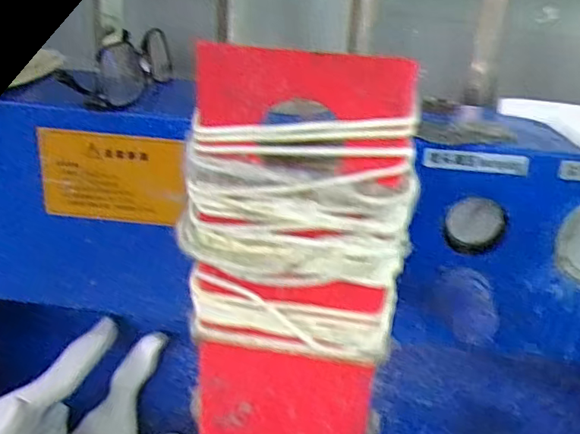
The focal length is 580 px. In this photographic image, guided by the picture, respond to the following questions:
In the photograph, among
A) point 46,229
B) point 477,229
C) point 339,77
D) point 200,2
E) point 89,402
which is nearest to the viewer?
point 339,77

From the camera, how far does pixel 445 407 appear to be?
0.567 meters

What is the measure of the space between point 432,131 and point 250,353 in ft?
0.735

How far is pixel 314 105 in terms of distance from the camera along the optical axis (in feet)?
0.512

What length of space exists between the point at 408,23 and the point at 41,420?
1.632ft

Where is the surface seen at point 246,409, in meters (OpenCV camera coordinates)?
(-0.015, 0.066, 0.198)

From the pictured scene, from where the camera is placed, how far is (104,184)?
0.386 metres

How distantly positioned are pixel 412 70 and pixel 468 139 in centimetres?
21.5

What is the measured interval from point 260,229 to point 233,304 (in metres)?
0.029

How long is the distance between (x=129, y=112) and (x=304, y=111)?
0.249m

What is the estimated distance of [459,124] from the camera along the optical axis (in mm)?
382

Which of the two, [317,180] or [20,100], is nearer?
[317,180]

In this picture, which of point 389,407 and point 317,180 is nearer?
point 317,180

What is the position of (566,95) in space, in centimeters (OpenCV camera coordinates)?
(28.1, -12.3, 58.9)

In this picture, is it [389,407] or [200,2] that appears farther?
[200,2]

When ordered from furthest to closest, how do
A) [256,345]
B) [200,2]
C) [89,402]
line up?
[200,2] > [89,402] > [256,345]

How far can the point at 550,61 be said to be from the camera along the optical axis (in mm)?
587

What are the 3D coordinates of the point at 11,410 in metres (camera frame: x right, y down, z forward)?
(-0.229, 0.159, 0.475)

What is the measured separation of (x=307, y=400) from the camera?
196 millimetres

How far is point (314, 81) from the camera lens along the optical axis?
0.153 meters

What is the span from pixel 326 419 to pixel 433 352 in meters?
0.374

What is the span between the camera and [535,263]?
385mm

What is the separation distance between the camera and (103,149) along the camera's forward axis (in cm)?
37.5
